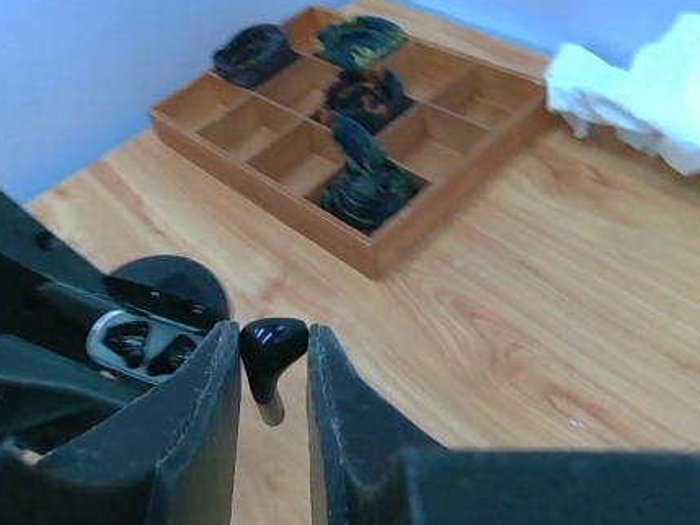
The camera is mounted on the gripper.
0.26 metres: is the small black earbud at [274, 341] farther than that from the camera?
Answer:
no
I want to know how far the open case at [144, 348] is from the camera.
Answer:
0.197 metres
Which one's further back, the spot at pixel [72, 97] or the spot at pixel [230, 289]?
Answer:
the spot at pixel [72, 97]
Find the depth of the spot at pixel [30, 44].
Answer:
0.647 metres
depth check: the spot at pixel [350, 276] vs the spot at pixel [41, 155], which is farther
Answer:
the spot at pixel [41, 155]
